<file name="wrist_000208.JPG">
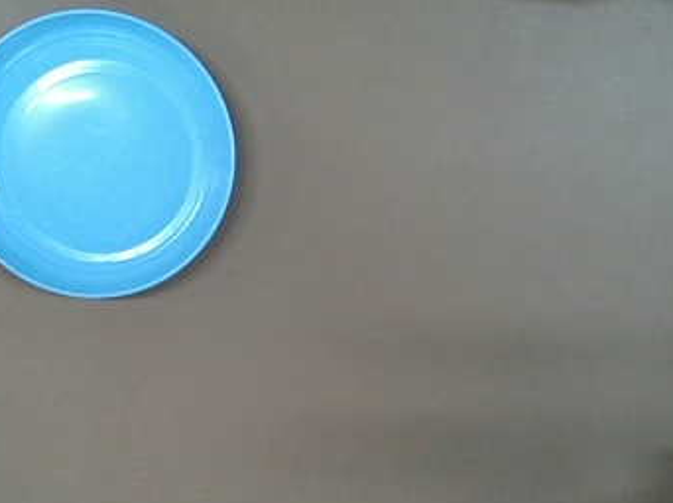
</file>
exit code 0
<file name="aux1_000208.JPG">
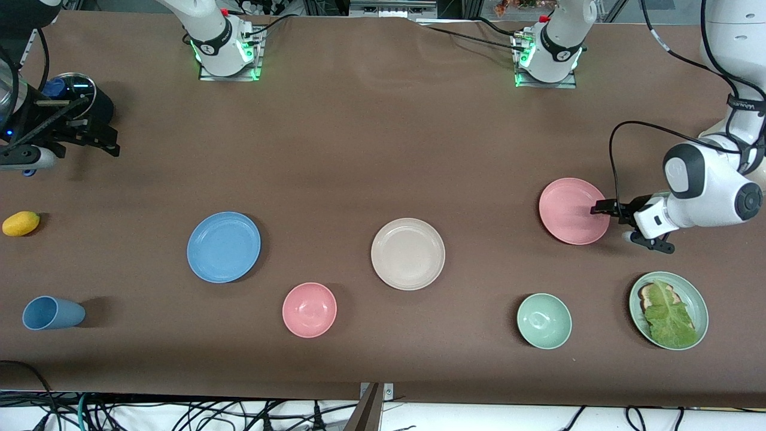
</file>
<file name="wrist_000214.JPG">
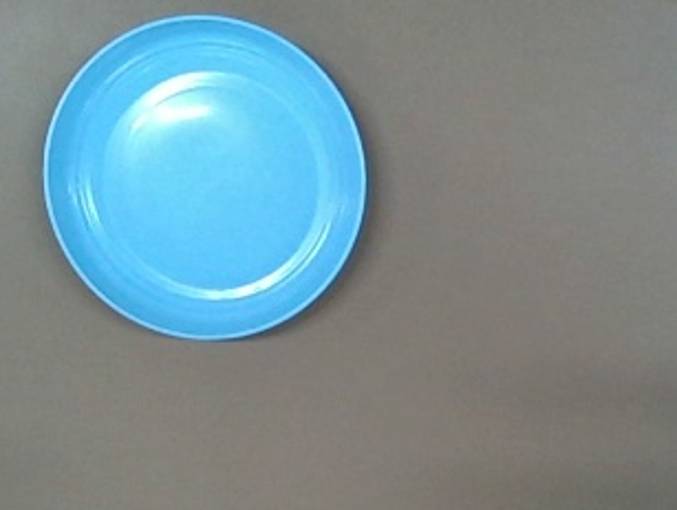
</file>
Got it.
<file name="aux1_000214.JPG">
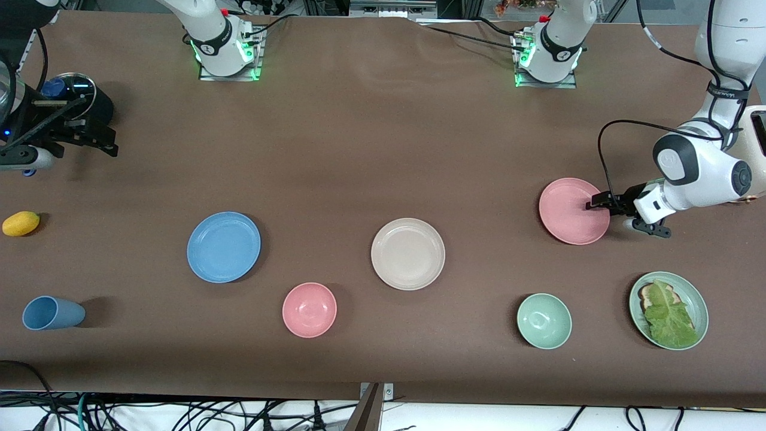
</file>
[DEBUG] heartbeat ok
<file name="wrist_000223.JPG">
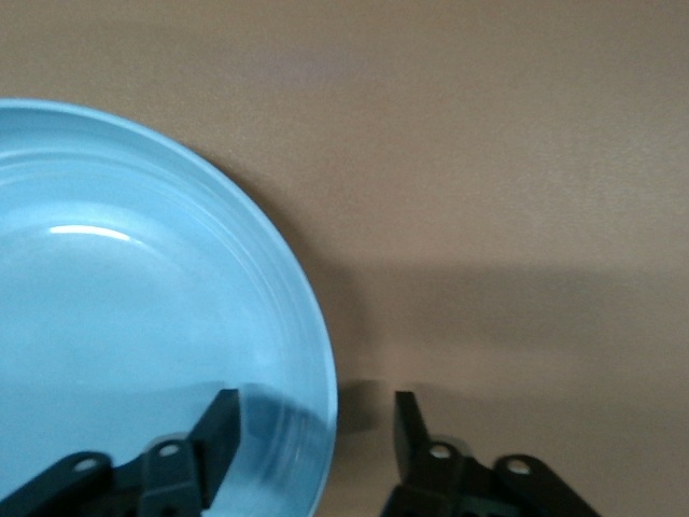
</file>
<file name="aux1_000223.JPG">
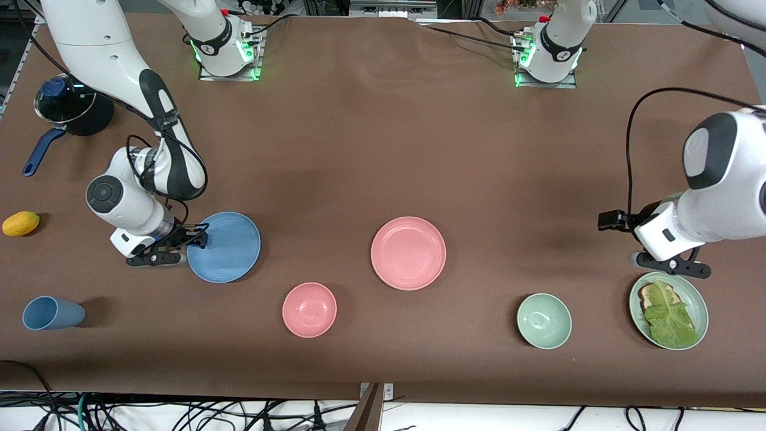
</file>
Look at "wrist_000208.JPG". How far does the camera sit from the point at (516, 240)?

59.2 cm

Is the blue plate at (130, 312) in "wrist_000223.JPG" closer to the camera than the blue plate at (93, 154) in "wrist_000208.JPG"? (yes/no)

yes

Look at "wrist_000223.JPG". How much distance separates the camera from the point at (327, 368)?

14.8 cm

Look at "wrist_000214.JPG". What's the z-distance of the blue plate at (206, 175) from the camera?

55.3 cm

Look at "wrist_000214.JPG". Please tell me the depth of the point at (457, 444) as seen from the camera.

57.3 cm

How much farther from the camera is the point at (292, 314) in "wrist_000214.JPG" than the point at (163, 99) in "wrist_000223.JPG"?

39.2 cm

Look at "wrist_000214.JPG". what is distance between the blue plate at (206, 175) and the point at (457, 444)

24.5 cm

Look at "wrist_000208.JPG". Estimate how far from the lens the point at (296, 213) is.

56.3 cm

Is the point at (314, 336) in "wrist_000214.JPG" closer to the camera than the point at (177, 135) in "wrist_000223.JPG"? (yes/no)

no

